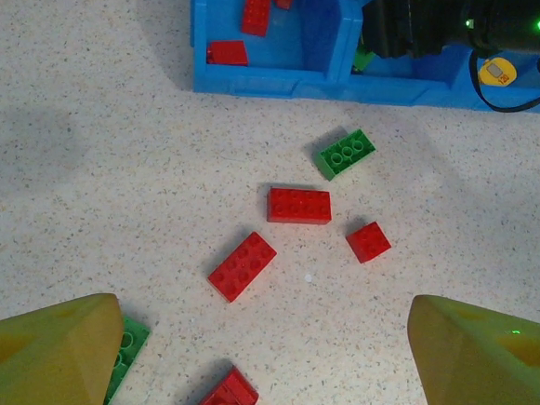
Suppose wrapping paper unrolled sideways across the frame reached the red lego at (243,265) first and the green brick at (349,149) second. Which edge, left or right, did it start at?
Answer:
left
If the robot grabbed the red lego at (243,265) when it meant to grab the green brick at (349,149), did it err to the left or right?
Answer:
left
